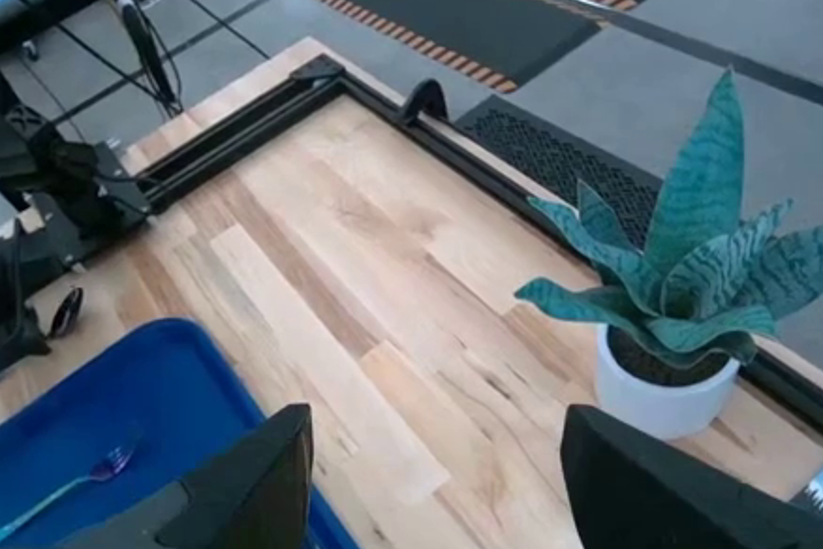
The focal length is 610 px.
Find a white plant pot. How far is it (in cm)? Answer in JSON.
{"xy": [669, 412], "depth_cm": 44.1}
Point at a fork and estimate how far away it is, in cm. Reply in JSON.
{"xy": [109, 465], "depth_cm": 58.5}
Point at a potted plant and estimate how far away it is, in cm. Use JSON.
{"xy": [699, 290], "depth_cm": 38.1}
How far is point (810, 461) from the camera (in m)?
0.440
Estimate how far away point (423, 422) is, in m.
0.535
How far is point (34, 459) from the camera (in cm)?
61.2
